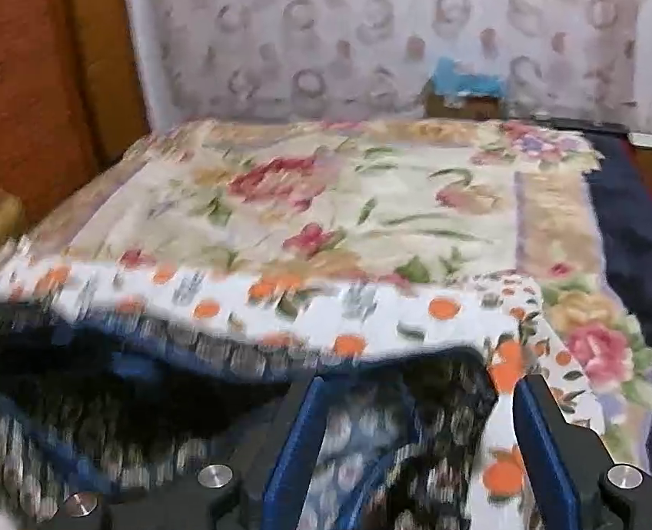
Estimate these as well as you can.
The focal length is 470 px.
Pixel x=279, y=454 and pixel x=621, y=211 differ in depth, and the closer of them is pixel x=279, y=454.
In this image, the depth of pixel x=488, y=200 is roughly 40.2 inches.
When pixel x=624, y=194 and pixel x=513, y=31 are compared by camera distance, the farther is pixel x=513, y=31.
Of pixel x=261, y=80 and pixel x=495, y=145, nearest the camera position is pixel x=495, y=145.
Measured point to point, pixel x=513, y=31 and pixel x=261, y=80 are 44.2 inches apart.
Straight-line distance, pixel x=624, y=194 to pixel x=495, y=145: 15.0 inches.
distance from pixel x=488, y=200 to pixel x=279, y=454 is roughly 40.0 inches
